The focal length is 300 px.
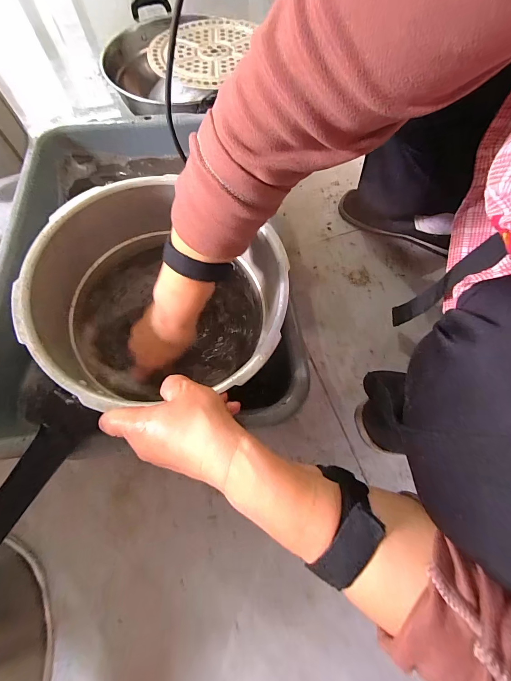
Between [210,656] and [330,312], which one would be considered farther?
[330,312]

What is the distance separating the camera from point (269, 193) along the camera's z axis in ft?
0.703

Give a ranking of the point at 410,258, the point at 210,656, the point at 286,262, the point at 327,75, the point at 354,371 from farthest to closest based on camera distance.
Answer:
1. the point at 410,258
2. the point at 354,371
3. the point at 210,656
4. the point at 286,262
5. the point at 327,75

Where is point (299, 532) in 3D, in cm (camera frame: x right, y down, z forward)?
(2.8, 12.1, 21.3)

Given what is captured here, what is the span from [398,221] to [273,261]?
30.9cm

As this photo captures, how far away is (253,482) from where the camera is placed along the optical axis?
0.732ft

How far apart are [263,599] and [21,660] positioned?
0.882 feet

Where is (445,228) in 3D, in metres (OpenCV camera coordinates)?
(0.315, -0.190, 0.493)

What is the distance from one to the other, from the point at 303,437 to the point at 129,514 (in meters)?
0.254

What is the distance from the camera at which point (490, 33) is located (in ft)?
0.364

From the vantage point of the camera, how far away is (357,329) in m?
0.519

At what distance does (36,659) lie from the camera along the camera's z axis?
1.227 feet

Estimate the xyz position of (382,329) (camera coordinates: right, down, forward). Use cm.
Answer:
(21.2, -2.5, 51.5)

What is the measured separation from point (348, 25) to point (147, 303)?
0.407m

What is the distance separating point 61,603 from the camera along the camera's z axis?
1.249 feet

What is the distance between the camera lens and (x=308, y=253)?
559 millimetres

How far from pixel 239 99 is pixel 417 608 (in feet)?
1.028

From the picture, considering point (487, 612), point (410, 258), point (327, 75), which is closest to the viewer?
point (327, 75)

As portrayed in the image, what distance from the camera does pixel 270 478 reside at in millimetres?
220

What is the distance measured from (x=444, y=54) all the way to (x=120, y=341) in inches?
16.82

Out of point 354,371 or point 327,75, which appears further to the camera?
point 354,371

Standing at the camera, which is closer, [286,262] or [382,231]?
[286,262]

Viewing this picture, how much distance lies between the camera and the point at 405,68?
0.129 metres
